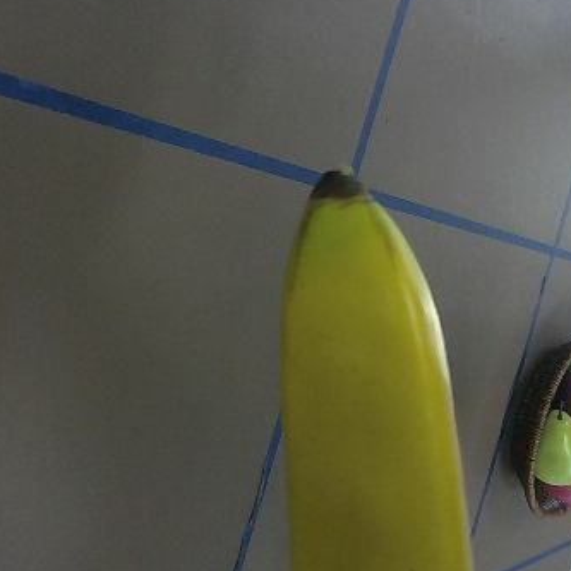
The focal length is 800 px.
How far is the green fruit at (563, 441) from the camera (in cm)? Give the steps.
True size ≈ 7.5 cm
Edge pixels: (563, 412), (563, 484)
Size in pixels = 484 - 412 = 72 px
Distance = focal length × true size / size in pixels = 800 × 7.5 / 72 = 83.3 cm
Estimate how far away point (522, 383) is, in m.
0.891
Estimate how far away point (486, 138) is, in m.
0.712
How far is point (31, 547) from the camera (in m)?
0.431
